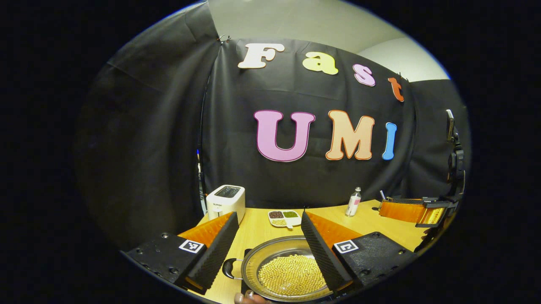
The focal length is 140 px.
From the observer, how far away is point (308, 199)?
0.731m

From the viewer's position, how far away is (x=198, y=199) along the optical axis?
68.0cm

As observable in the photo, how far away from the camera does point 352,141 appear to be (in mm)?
667

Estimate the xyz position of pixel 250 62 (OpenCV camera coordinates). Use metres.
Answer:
(-0.133, -0.647, 0.639)

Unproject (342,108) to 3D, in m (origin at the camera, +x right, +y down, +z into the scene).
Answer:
(0.407, -0.304, 0.655)

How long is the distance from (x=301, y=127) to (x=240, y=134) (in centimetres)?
32.1

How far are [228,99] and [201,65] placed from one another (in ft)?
1.041

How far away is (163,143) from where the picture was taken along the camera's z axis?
1.396 feet

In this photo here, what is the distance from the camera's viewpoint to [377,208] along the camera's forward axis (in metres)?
0.599

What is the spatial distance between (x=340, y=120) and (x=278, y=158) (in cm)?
42.1

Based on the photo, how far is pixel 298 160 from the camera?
0.703 m

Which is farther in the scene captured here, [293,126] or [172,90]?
[293,126]

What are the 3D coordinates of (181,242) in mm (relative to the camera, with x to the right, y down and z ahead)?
(-62, 68, 58)

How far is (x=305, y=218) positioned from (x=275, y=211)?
0.568 metres

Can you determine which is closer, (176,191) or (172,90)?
(172,90)

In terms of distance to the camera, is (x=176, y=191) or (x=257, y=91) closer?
(x=176, y=191)

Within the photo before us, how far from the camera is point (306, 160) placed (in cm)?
70.2

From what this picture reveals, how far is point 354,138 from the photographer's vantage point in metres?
0.665

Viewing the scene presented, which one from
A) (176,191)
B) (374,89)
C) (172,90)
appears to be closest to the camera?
(172,90)

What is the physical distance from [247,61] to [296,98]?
1.381 ft

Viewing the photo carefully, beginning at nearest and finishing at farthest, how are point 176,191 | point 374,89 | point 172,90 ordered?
point 172,90, point 176,191, point 374,89

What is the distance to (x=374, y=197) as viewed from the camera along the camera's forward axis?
72.1cm

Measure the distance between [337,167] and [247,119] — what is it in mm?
578
